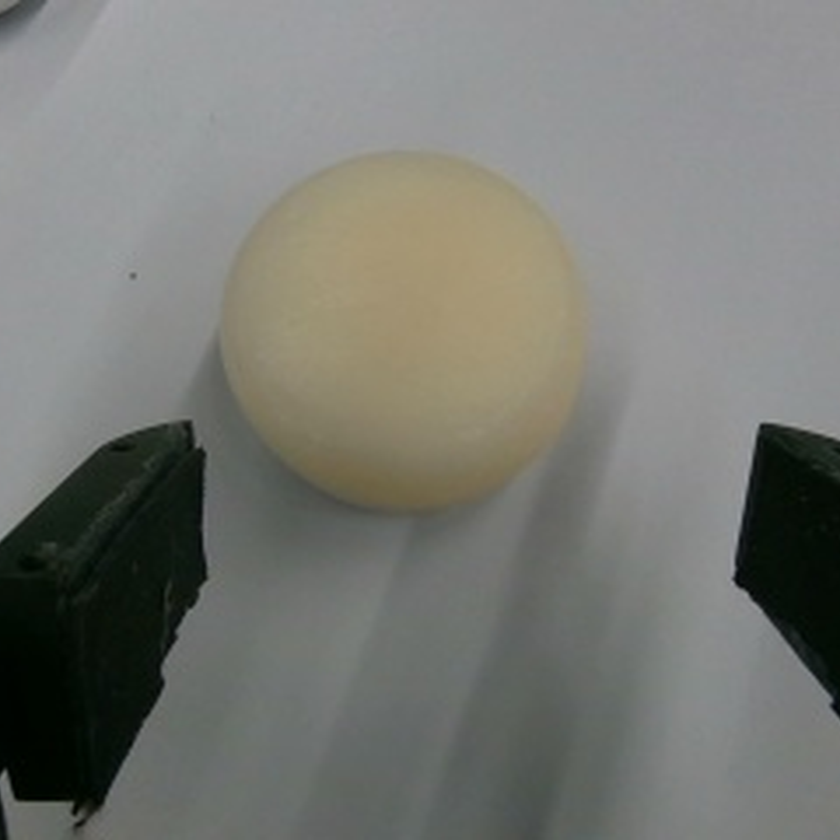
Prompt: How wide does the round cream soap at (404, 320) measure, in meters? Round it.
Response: My estimate is 0.06 meters.

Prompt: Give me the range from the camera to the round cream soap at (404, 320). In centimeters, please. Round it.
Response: The camera is 13 centimeters from the round cream soap at (404, 320).

